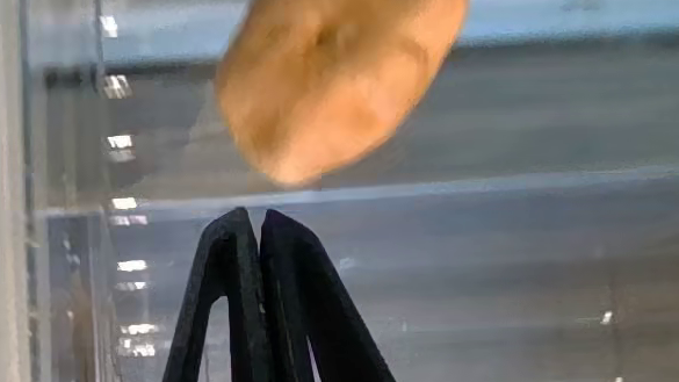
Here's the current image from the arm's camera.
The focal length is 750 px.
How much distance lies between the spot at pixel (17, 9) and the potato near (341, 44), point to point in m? 0.104 m
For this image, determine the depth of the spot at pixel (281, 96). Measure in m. 0.241 m
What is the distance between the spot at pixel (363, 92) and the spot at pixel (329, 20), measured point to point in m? 0.025 m
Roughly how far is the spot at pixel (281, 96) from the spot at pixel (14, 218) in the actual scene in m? 0.092 m
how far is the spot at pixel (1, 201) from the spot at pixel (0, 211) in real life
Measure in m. 0.003 m
